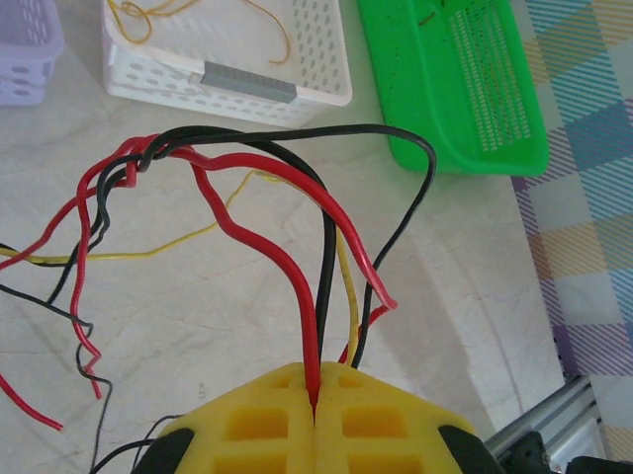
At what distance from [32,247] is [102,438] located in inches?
5.55

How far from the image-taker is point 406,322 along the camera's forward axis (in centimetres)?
45.5

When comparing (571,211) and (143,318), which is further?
(571,211)

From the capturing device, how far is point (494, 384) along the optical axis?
523mm

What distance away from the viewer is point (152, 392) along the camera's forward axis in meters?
0.289

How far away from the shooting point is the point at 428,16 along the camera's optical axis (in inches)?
24.81

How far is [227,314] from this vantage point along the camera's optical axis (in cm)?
33.5

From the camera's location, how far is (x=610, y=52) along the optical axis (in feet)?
2.029

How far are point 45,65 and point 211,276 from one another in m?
0.187

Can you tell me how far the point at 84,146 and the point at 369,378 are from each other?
0.306 m

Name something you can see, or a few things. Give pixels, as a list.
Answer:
- cables (325, 267)

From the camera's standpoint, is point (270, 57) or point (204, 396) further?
point (270, 57)

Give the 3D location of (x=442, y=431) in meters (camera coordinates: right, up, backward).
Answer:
(0.021, -0.031, -0.061)

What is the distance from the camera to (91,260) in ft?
0.928

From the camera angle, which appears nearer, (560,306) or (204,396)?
(204,396)

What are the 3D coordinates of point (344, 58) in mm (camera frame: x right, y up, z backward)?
(32, 171, -368)

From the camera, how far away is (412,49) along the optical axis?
426 mm

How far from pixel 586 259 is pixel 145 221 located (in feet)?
2.330
